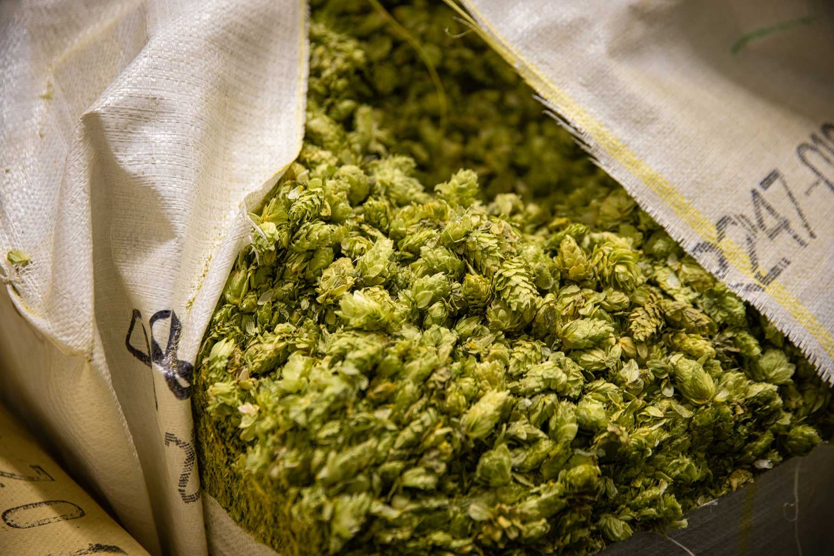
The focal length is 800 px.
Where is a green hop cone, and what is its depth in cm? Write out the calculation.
Pixel: (692, 379)
Edges: (673, 355), (709, 401)
Size in the image = √((709 - 673)² + (401 - 355)²) = 58 px
Physical size ≈ 3.2 cm
Depth = focal length · physical size / size in the image = 800 · 3.2 / 58 = 44.1 cm
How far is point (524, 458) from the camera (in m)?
0.394
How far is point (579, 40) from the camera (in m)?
0.515
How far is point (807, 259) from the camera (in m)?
0.483
